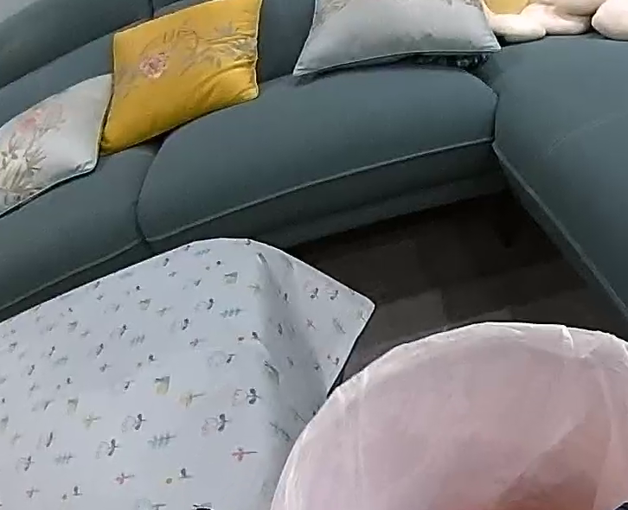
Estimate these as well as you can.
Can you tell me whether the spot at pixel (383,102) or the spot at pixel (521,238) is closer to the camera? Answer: The spot at pixel (383,102)
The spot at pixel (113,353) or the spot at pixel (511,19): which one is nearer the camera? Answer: The spot at pixel (113,353)
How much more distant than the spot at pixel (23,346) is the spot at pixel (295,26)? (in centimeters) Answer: 77.0 centimetres
